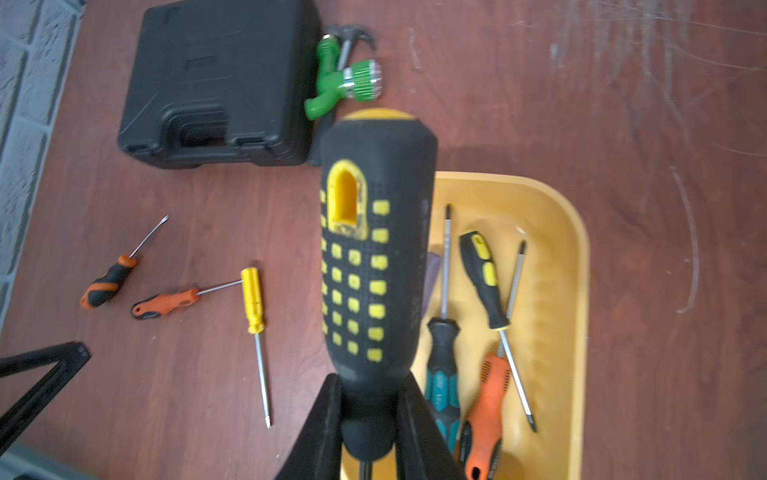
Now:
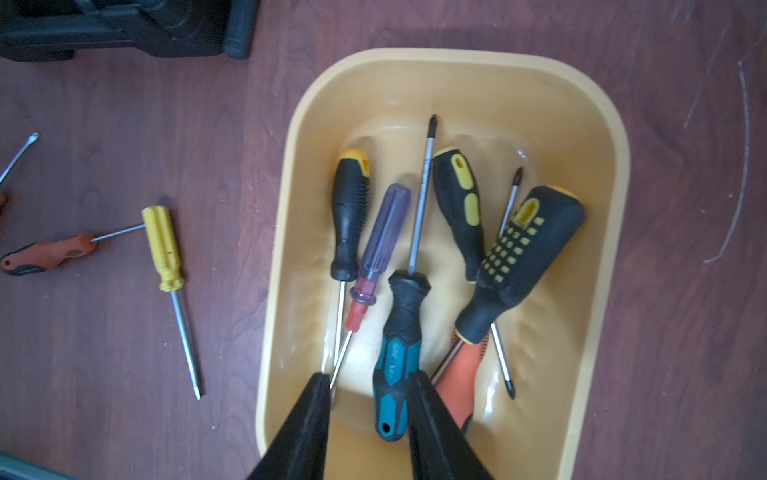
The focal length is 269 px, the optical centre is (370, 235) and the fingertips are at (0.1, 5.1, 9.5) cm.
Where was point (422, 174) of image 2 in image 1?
[444, 244]
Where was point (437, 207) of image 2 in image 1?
[463, 271]
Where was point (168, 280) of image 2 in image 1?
[254, 324]
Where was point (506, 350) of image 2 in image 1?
[526, 386]
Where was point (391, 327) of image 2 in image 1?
[433, 362]
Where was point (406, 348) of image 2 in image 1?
[448, 379]
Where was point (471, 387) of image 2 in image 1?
[498, 416]
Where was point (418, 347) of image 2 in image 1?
[456, 379]
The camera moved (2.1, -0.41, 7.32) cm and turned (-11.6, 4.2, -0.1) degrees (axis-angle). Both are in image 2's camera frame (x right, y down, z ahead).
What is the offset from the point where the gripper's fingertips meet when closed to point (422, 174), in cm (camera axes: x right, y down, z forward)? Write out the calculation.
Same point in image 1: (444, 244)
Lens distortion: small, but non-square pixels can throw off triangulation
Depth by eye ≈ 18.2 cm
Right of the camera ≈ 3.6 cm
Down from the camera ≈ -3.8 cm
Offset = (right, down, depth) - fingertips = (3.6, -3.8, 18.2) - (0.1, 5.1, 9.5) = (3.5, -8.9, 8.7) cm
Between the fingers? no
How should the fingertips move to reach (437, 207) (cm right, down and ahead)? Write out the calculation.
Same point in image 1: (463, 271)
Lens distortion: small
Without the rotation = (463, 271) rotated by (11.6, -4.2, 0.1) degrees = (441, 216)
Shift in y = 216 - 207 = 9 px, too small to triangulate
Depth by eye ≈ 19.5 cm
Right of the camera = (x - centre x) · depth / focal length = (437 - 370) · 19.5 / 269 = 4.9 cm
Down from the camera = (y - centre y) · depth / focal length = (207 - 235) · 19.5 / 269 = -2.0 cm
Offset = (right, down, depth) - fingertips = (4.9, -2.0, 19.5) - (0.1, 5.1, 9.5) = (4.8, -7.1, 10.0) cm
Between the fingers? no
